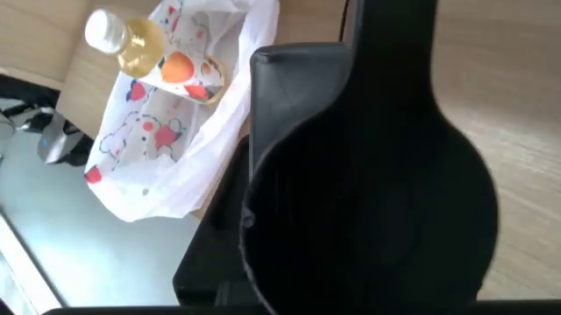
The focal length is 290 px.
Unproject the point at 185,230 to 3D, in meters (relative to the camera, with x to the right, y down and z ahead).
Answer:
(-0.456, 0.362, 1.375)

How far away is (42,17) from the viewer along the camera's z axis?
1.909 ft

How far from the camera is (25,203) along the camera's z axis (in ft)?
6.81

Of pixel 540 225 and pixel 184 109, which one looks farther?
pixel 184 109

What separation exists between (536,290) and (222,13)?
42.6 cm

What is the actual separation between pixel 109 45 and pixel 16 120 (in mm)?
1813

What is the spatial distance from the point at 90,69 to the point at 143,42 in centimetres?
38.9

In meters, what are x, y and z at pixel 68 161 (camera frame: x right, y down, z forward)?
(-1.241, 0.035, 1.664)

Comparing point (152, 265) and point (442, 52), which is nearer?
point (442, 52)

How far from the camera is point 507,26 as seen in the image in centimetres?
26.4

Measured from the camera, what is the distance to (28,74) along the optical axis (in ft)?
2.01

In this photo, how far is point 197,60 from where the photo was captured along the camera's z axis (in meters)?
0.36

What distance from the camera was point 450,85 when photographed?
0.916 ft

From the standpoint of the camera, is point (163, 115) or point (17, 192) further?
point (17, 192)

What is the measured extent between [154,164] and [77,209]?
1.76m

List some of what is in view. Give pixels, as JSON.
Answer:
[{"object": "bag", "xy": [175, 157]}]

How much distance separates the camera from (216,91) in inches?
15.77

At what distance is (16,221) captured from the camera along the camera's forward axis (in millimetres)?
2098
